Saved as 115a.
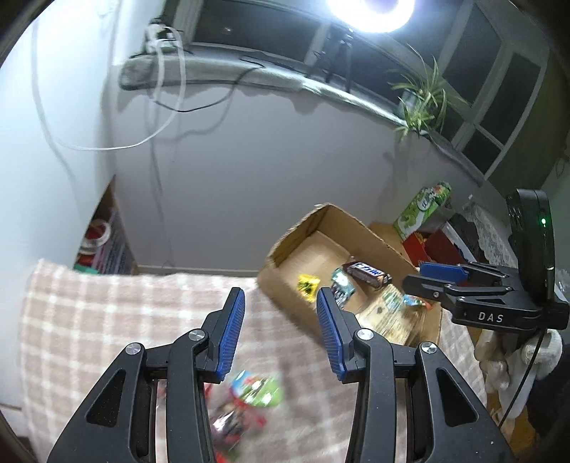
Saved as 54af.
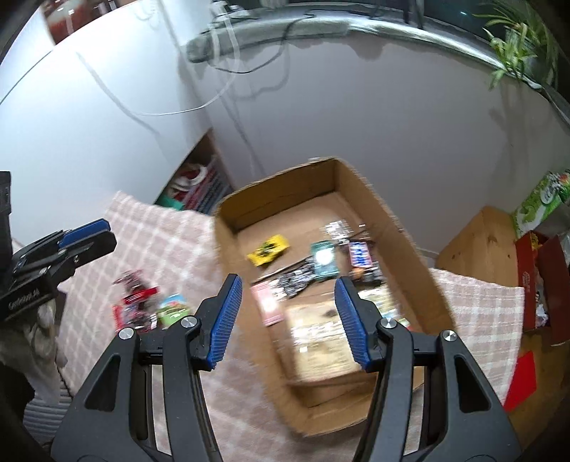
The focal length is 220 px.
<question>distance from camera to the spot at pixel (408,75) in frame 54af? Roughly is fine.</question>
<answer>Roughly 33 centimeters from the viewpoint.</answer>
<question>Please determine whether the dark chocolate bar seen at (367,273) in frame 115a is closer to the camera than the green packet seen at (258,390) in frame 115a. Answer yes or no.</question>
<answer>no</answer>
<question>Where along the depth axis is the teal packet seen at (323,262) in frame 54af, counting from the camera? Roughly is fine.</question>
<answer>Somewhere near 25 centimeters.</answer>
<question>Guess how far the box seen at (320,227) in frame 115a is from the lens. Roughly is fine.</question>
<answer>Around 37 centimeters.</answer>
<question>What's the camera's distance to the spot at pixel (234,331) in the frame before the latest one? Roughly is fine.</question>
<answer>Close to 9 centimeters.</answer>
